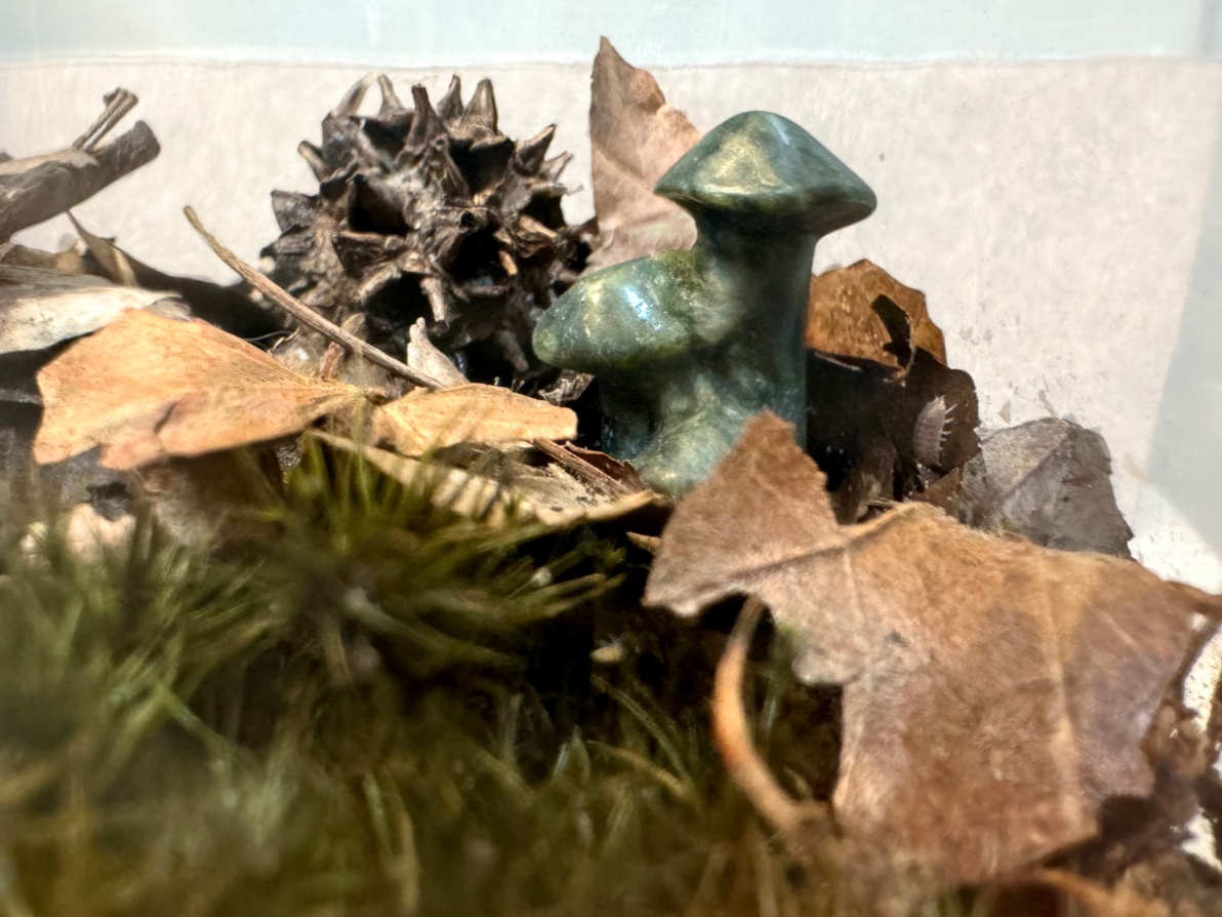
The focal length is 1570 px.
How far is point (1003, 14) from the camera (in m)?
0.18
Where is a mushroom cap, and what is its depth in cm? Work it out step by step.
Position in the image: (766, 180)
Opposite edges: (674, 165), (877, 199)
Size in pixels = √((877 - 674)² + (199 - 165)²) = 206 px
Actual size ≈ 1.8 cm
Depth = focal length × actual size / size in pixels = 1570 × 1.8 / 206 = 13.7 cm
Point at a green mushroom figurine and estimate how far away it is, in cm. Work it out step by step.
Position in the image: (710, 303)
Opposite edges: (618, 456), (806, 133)
Size in pixels = √((806 - 618)² + (456 - 133)²) = 374 px
Actual size ≈ 3.4 cm
Depth = focal length × actual size / size in pixels = 1570 × 3.4 / 374 = 14.3 cm
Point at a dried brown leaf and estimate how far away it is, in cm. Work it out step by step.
Position in the image: (939, 660)
Opposite edges: (689, 497), (1149, 791)
Size in pixels = √((1149 - 689)² + (791 - 497)²) = 546 px
Actual size ≈ 3.7 cm
Depth = focal length × actual size / size in pixels = 1570 × 3.7 / 546 = 10.6 cm
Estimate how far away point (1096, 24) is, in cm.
17.5
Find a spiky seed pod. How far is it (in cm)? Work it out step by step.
Position in the image: (429, 231)
Opposite edges: (273, 192), (573, 280)
Size in pixels = √((573 - 273)² + (280 - 192)²) = 313 px
Actual size ≈ 3.4 cm
Depth = focal length × actual size / size in pixels = 1570 × 3.4 / 313 = 17.1 cm
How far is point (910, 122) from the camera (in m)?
0.19
